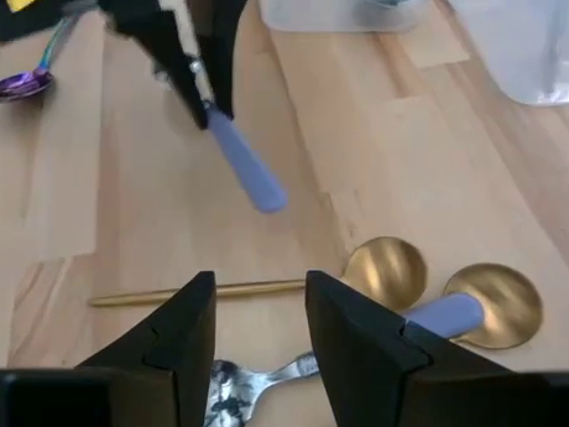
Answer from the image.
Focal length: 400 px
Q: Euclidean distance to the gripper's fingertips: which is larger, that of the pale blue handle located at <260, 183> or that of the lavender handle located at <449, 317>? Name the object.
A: lavender handle
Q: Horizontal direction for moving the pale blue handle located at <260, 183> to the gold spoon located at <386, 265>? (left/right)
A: right
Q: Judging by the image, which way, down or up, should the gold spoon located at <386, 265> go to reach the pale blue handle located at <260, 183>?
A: up
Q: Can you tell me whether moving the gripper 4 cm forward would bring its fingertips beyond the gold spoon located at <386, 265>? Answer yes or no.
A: no
